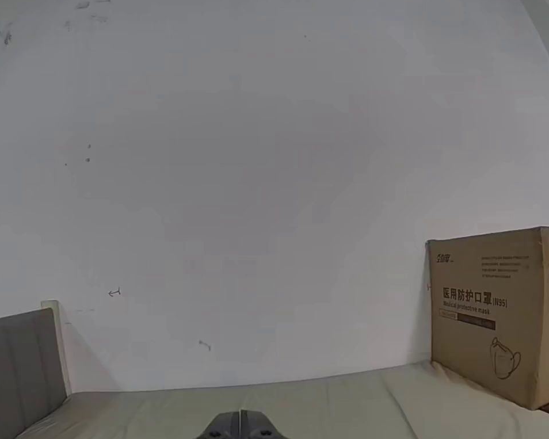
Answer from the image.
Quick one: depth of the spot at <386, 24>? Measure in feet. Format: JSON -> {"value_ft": 5}
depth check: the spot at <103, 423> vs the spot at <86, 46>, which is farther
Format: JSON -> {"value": "spot at <86, 46>"}
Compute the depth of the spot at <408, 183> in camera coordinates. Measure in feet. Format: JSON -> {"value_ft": 4}
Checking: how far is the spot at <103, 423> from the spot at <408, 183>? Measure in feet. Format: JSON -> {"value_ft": 5}
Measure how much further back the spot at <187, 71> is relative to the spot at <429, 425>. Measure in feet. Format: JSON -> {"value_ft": 2}
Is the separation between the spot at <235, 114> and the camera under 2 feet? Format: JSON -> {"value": false}
